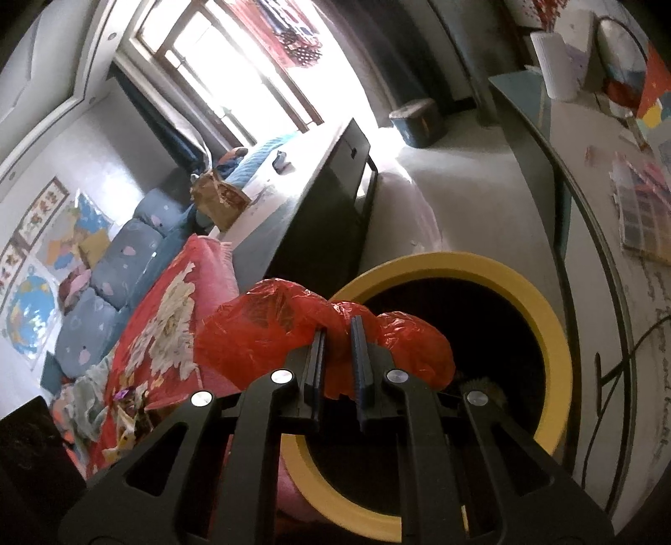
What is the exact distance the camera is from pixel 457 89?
131.2 cm

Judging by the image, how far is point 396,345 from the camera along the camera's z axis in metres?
0.126

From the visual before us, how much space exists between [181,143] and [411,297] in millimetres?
2819

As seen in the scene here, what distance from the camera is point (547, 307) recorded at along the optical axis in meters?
0.149

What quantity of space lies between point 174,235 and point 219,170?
0.731 meters

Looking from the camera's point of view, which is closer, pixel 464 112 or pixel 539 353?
pixel 539 353

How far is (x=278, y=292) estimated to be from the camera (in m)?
0.116

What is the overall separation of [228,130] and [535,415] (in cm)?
302.5

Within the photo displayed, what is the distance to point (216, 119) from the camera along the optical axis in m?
2.232

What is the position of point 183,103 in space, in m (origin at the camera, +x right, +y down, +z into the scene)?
(-1.625, -1.734, 1.977)

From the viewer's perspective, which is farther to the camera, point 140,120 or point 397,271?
point 140,120

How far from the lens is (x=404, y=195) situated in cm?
123.2

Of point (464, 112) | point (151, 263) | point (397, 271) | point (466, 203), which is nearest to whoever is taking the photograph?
point (397, 271)

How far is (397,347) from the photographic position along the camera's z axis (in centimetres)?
12.6

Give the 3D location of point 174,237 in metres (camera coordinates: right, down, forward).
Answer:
(-1.475, -0.263, 2.019)

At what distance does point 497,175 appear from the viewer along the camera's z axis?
946 mm

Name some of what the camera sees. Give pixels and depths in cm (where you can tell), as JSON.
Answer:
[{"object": "dark low table", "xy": [319, 218], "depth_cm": 85.9}, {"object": "crumpled red plastic bag", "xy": [269, 331], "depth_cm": 10.7}, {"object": "cluttered glass side table", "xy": [587, 210]}, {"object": "bin", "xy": [554, 336], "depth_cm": 13.5}]

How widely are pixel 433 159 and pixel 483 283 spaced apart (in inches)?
51.14
